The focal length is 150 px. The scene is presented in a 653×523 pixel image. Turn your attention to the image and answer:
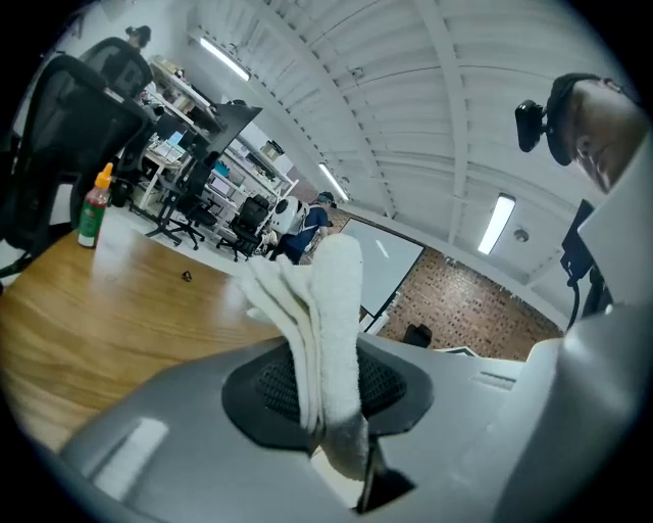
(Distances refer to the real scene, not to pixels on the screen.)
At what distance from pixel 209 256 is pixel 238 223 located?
3.081ft

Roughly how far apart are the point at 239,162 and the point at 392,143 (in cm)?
278.9

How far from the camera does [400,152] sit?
1.95 metres

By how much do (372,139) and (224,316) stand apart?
9.429ft

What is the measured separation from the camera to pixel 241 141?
8.179 ft

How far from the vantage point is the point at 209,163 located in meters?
1.06

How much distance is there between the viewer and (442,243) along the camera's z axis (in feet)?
8.83

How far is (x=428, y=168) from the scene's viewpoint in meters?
1.83

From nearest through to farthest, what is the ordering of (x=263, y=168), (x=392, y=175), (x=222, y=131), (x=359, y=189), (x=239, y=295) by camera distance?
1. (x=239, y=295)
2. (x=222, y=131)
3. (x=392, y=175)
4. (x=263, y=168)
5. (x=359, y=189)

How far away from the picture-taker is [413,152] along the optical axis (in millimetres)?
1782

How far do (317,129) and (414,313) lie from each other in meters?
4.05

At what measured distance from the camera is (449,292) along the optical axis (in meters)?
2.31

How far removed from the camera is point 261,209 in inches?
108.46

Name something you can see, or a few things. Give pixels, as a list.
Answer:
- folded white cloth (330, 328)

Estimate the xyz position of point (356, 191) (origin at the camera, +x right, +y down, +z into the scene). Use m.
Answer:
(0.837, -1.859, 3.994)

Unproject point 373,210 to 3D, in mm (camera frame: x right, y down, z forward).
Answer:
(1300, -1311, 3988)

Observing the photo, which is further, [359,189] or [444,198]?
[359,189]

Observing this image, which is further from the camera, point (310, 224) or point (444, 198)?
point (444, 198)
